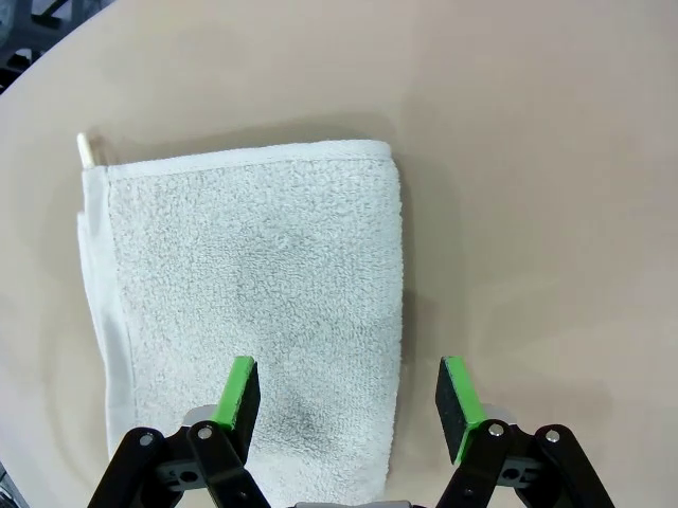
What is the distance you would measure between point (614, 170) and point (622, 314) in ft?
0.208

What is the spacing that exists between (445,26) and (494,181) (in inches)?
2.58

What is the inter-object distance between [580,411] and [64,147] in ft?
1.079

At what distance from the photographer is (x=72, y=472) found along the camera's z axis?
1.006 ft

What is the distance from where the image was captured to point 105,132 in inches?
7.10

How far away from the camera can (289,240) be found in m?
0.153

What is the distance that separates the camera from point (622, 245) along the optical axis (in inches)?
5.17

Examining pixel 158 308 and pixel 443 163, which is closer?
pixel 443 163

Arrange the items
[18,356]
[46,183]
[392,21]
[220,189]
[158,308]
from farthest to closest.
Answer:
1. [18,356]
2. [46,183]
3. [158,308]
4. [220,189]
5. [392,21]

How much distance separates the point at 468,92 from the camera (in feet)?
0.439

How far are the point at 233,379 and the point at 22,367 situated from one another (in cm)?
32.7

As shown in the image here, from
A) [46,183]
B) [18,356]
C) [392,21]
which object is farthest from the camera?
[18,356]

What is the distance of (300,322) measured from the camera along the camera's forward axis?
16.0 centimetres

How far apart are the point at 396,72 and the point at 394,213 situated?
5.7 centimetres

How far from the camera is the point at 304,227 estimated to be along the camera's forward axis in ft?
0.490

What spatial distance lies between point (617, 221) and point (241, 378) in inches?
6.19

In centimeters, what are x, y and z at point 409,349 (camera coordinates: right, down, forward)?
(3.1, 3.9, 16.7)

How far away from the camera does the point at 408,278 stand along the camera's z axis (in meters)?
0.159

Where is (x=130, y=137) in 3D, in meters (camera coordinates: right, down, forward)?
(-0.111, -0.066, 0.176)

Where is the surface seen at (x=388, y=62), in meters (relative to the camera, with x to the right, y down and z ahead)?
(0.019, -0.079, 0.139)

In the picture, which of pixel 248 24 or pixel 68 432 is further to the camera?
pixel 68 432

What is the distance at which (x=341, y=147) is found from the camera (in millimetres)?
138

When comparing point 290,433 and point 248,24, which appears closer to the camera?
point 248,24
